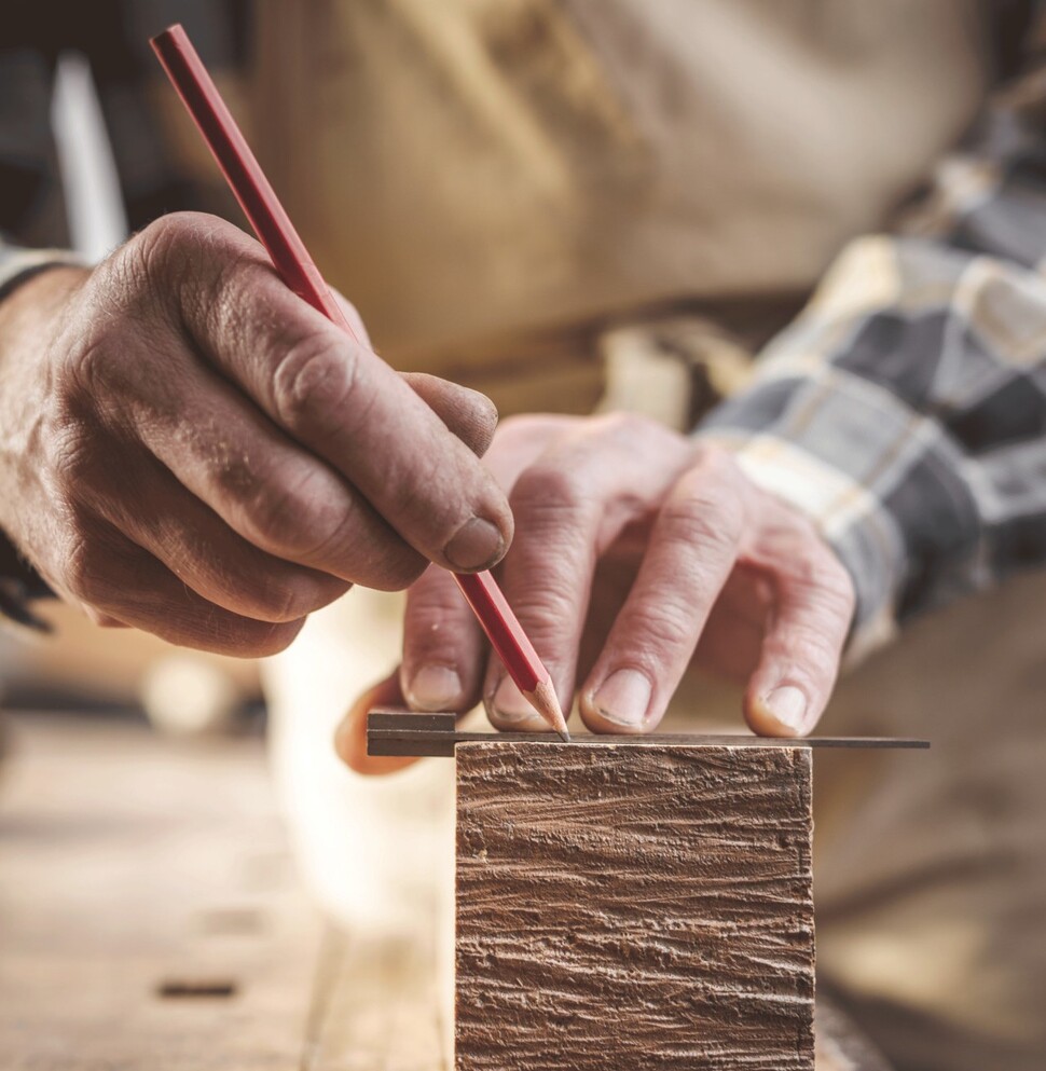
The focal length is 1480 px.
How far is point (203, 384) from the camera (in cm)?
30.4
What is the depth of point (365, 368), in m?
0.29
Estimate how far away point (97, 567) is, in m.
0.34
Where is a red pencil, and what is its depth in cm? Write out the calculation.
Pixel: (324, 300)
Opposite edges: (167, 30), (566, 737)
Span in pixels = √((566 - 167)² + (737 - 30)²) = 812 px
Real span ≈ 16.5 cm
Distance from the camera = focal length × real span / span in pixels = 1480 × 16.5 / 812 = 30.1 cm
